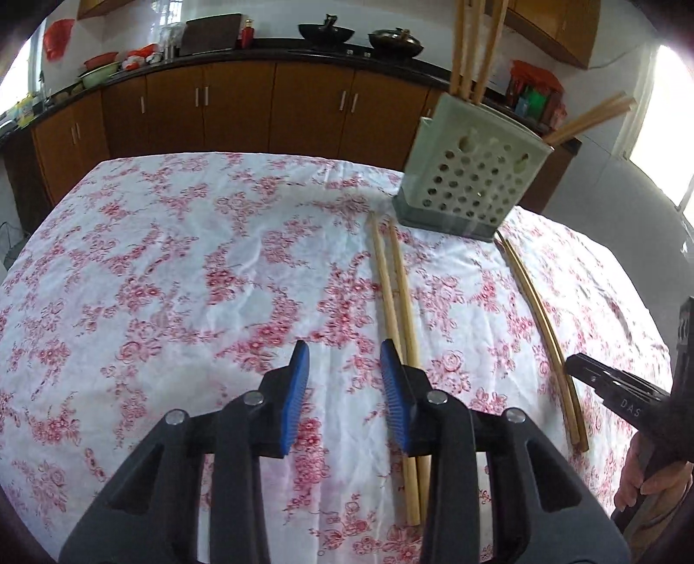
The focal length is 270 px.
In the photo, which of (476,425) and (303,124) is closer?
(476,425)

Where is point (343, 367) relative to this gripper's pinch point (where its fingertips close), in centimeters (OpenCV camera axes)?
(-0.1, 1.6, 2.6)

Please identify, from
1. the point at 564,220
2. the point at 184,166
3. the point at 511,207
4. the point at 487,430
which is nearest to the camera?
the point at 487,430

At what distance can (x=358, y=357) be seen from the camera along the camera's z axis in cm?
16.3

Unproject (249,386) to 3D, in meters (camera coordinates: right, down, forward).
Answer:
(-0.054, 0.058, 0.136)

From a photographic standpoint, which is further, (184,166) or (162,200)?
(184,166)

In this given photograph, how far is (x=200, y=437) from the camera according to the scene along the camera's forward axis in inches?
2.51

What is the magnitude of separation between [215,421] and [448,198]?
0.260 meters

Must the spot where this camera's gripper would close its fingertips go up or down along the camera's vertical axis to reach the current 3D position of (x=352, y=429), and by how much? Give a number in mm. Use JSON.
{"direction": "down", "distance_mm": 46}

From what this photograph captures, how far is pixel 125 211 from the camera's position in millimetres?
206

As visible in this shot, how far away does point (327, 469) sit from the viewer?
0.115 m

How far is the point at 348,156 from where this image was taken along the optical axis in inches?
51.67

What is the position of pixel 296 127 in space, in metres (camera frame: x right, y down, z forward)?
(-0.244, -0.785, 1.166)

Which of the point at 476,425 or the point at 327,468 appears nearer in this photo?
the point at 476,425

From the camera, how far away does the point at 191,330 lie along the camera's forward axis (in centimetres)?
14.9

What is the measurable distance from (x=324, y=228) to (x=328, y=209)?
0.104ft

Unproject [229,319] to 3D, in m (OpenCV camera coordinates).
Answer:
(-0.075, 0.024, 0.161)

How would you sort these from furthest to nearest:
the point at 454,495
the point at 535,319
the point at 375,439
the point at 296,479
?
1. the point at 535,319
2. the point at 375,439
3. the point at 296,479
4. the point at 454,495

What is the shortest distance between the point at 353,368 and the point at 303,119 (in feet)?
4.341

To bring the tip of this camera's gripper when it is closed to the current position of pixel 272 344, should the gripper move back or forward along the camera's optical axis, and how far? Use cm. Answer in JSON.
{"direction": "forward", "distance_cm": 2.6}

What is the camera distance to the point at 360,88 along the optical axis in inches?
40.21

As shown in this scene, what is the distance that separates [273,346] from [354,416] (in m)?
0.064

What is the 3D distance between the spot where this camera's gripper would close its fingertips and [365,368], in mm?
36

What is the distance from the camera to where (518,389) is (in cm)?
16.3

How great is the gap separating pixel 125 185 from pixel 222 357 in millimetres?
282

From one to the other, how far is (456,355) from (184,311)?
193mm

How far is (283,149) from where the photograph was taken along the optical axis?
1.259 meters
